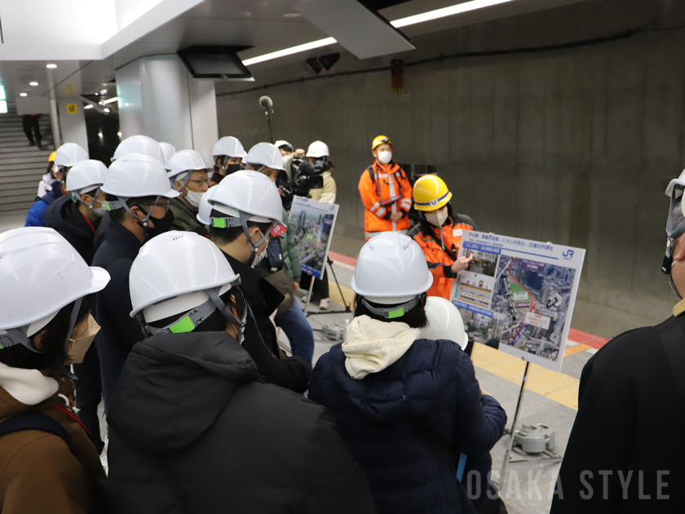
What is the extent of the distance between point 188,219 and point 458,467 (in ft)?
8.88

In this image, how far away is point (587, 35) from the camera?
6230mm

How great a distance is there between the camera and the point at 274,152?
4973 mm

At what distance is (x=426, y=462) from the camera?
1713mm

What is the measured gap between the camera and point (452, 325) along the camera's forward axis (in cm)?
218

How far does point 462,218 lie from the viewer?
4.25 metres

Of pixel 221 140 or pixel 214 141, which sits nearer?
pixel 221 140

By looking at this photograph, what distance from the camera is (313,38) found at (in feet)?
21.1

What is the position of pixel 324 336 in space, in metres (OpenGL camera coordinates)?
(-0.19, -0.88, -5.73)

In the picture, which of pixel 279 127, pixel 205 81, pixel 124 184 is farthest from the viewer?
pixel 279 127

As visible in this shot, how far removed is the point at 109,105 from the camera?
2055cm

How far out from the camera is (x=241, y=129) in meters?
16.2

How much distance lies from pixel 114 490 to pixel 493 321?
2.66 metres

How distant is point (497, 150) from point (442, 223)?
13.3 feet

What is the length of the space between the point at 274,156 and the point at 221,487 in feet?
13.6

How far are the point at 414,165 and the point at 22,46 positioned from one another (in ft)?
20.5

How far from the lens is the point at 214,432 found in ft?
3.64

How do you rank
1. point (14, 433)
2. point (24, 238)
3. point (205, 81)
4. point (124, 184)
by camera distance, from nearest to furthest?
point (14, 433), point (24, 238), point (124, 184), point (205, 81)

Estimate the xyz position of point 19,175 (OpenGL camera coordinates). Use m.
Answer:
(-13.22, 3.32, -21.16)

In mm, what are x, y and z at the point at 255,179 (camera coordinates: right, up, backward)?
(-440, 394, -2621)

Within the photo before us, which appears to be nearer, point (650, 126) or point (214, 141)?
point (650, 126)

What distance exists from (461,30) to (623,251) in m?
4.22

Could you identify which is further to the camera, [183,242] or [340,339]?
[340,339]
